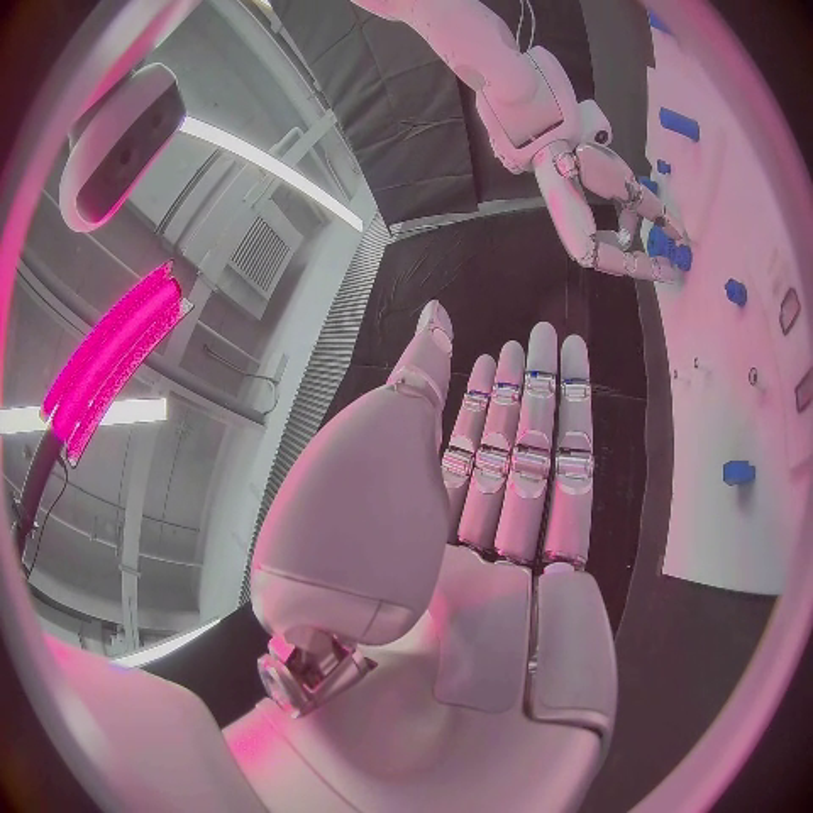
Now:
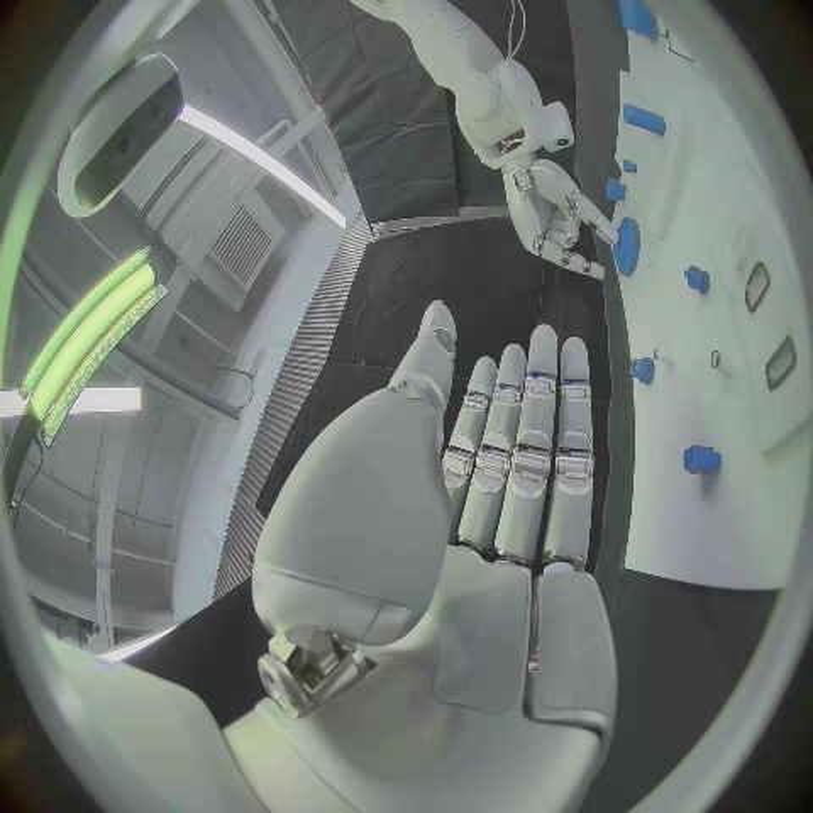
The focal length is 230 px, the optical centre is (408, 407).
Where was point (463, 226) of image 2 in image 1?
[482, 221]
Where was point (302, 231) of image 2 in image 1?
[319, 236]
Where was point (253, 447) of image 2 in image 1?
[279, 452]
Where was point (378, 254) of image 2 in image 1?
[398, 255]
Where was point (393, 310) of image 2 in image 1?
[416, 311]
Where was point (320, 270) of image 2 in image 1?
[340, 274]
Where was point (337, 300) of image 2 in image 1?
[358, 303]
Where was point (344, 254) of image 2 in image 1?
[363, 257]
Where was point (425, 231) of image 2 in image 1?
[444, 229]
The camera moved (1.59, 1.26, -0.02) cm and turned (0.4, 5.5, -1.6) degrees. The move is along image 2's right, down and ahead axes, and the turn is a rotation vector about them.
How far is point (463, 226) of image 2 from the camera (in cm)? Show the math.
Same point in image 1: (482, 221)
Lens distortion: too large to triangulate
Depth ~ 107.0 cm
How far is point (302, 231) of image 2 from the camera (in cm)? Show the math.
Same point in image 1: (319, 236)
Lens distortion: too large to triangulate
Depth ~ 209.2 cm
